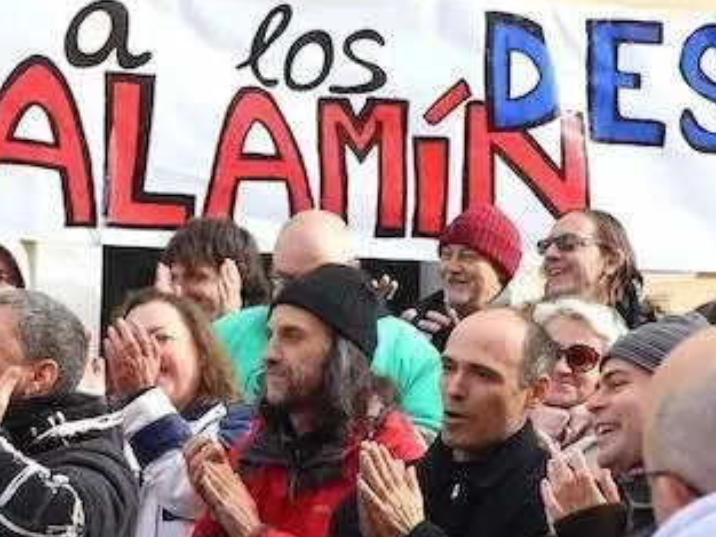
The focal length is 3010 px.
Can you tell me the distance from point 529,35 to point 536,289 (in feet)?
2.90

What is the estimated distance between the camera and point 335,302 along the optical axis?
6.39 metres

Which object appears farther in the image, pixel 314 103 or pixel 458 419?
pixel 314 103

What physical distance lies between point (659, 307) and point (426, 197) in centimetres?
180

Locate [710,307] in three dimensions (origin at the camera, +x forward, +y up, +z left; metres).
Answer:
(7.51, -0.10, -0.87)

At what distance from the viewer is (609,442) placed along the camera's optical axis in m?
5.44

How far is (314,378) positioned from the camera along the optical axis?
6318 millimetres

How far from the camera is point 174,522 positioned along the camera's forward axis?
7074mm

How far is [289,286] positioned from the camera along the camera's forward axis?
6481 millimetres

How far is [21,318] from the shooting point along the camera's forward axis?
603 centimetres

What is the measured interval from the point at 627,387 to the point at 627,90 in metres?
5.12

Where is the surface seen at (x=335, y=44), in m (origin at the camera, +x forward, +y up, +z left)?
(10.28, 0.76, 0.08)

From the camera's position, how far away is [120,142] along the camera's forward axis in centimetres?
1003

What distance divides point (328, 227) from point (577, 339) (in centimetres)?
170

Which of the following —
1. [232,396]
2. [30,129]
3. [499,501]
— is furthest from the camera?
[30,129]

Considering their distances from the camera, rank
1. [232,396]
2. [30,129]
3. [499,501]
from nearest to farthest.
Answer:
[499,501] < [232,396] < [30,129]

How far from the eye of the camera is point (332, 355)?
6.34 meters

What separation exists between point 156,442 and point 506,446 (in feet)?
4.22

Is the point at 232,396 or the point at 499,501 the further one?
the point at 232,396

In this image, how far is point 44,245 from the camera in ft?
33.0

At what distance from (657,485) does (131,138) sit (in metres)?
6.90

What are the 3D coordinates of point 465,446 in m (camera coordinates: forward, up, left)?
(5.97, -0.35, -0.21)

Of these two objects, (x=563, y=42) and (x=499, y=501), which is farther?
(x=563, y=42)
